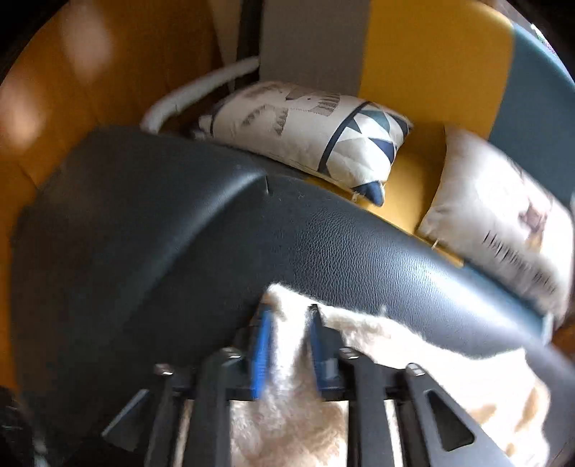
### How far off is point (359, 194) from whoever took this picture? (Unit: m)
The range from the camera to point (359, 194) is 0.389 m.

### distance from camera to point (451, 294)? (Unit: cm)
From the lens, point (451, 294) is about 12.5 cm away.

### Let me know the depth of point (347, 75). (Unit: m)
From where the picture was taken, point (347, 75) is about 0.464 m away.

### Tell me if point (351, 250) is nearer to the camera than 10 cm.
No

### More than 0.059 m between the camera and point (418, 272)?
Yes

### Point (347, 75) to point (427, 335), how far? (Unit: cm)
A straight line from point (347, 75) to point (427, 335) would be 65.6 cm long.

